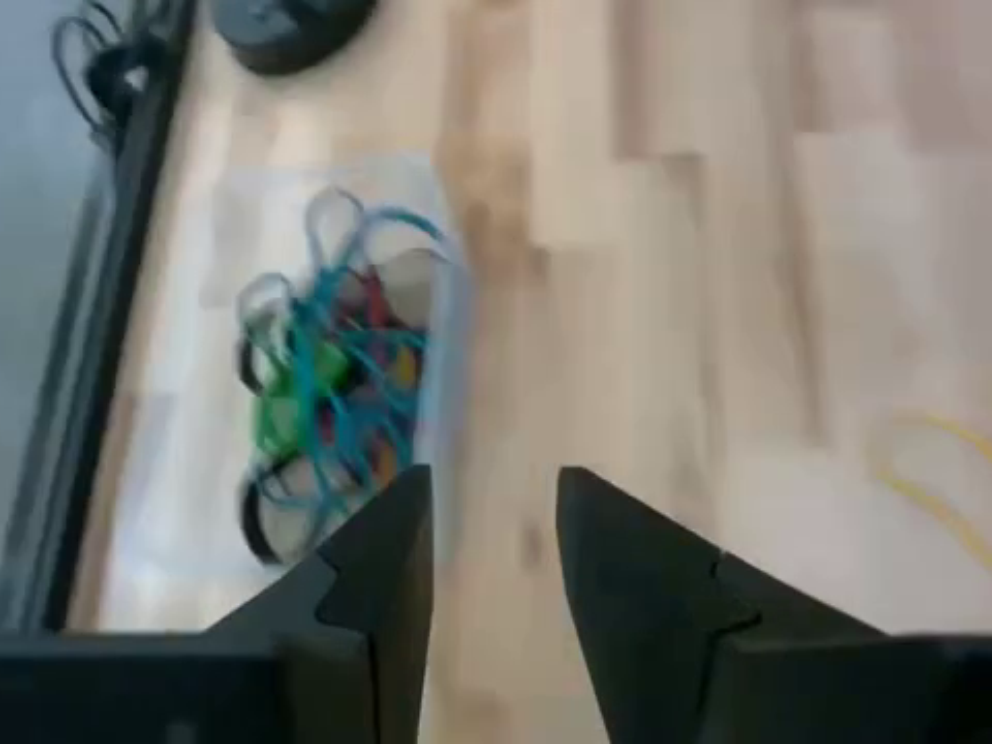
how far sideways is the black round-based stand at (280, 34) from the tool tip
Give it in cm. Left: 11.6 cm
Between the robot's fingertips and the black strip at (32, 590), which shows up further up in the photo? The robot's fingertips
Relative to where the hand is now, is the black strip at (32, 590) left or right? Left
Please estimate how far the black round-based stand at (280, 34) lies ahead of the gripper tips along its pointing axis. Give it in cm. Roughly 40.0 cm
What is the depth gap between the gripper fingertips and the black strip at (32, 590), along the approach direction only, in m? Roughly 0.225 m
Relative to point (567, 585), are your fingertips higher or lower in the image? Higher
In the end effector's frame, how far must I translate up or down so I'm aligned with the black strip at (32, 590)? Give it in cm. Down: 19.3 cm
